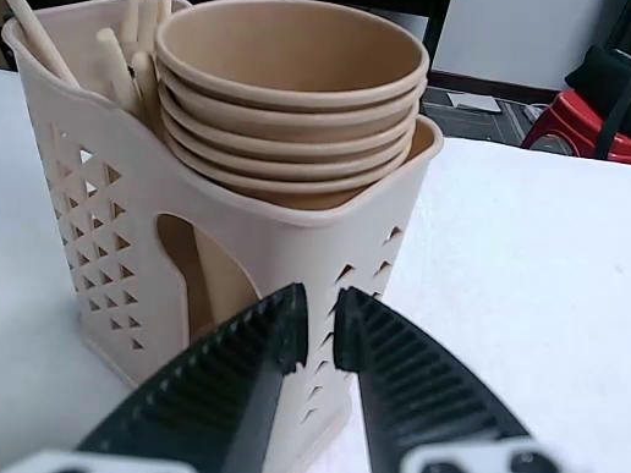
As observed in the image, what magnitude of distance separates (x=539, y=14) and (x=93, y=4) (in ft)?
6.256

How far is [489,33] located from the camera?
1853mm

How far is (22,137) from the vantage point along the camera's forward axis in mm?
406

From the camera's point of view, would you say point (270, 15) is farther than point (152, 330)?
No

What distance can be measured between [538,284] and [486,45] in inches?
68.55

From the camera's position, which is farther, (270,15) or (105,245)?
(105,245)

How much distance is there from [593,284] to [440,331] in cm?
12.3

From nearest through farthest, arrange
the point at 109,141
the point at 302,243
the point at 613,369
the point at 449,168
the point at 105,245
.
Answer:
the point at 302,243 < the point at 109,141 < the point at 105,245 < the point at 613,369 < the point at 449,168

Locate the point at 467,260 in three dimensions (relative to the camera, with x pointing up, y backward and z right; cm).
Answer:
(-1.6, -36.3, 10.1)

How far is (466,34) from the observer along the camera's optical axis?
186.4 centimetres

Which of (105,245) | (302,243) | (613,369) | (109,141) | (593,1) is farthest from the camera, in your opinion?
(593,1)

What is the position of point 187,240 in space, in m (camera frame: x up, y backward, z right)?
(-0.001, -0.184, -0.042)

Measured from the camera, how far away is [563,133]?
4.008 feet

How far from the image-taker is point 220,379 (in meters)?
0.102

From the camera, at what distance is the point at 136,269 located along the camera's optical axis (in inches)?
8.09

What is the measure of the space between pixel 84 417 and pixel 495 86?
78.05 inches

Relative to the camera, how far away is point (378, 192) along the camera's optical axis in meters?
0.144

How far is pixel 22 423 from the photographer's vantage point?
25.2 centimetres

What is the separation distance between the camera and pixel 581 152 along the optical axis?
118.2 centimetres

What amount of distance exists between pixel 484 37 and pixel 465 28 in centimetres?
7.8

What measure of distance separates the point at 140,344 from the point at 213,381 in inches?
5.88

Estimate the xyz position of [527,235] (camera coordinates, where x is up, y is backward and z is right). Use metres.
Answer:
(0.001, -0.390, 0.153)

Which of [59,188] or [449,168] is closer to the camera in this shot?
[59,188]
